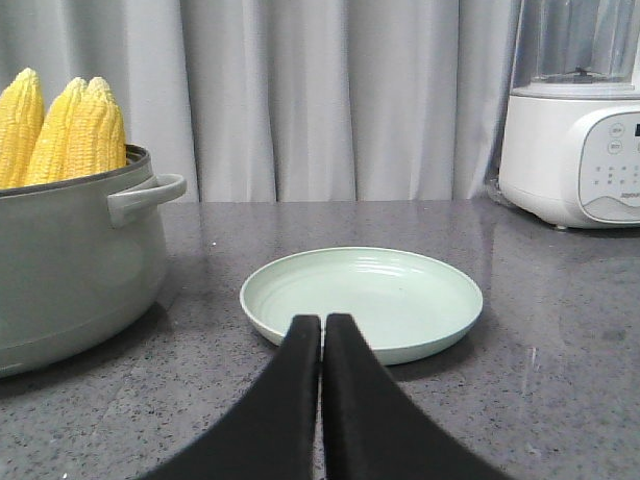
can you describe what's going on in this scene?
a pale green dish sits on a dark speckled surface, with a big grey-green pot holding ears of corn on the left and a white appliance with a clear top at the back right. a light grey curtain hangs behind everything, and a dark pointed shape, probably part of the gripper, pokes up from the bottom edge.
If you measured from the camera, would the spot at column 195, row 323 or the spot at column 66, row 358 be closer? Answer in a sentence.
Of the spot at column 66, row 358 and the spot at column 195, row 323, the one nearer the lens is the spot at column 66, row 358.
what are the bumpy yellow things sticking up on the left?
they look like ears of corn.
Guess how far the spot at column 163, row 17 is from the lens. Answer in a sentence.
The z-distance from the camera to the spot at column 163, row 17 is 72.8 cm.
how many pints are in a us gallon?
there are 8 pints in a us gallon.
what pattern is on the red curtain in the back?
the curtain is actually light grey, and it just has plain vertical folds.
Answer this for the image: the spot at column 282, row 384 closer to the camera than the white appliance at column 585, row 146?
yep
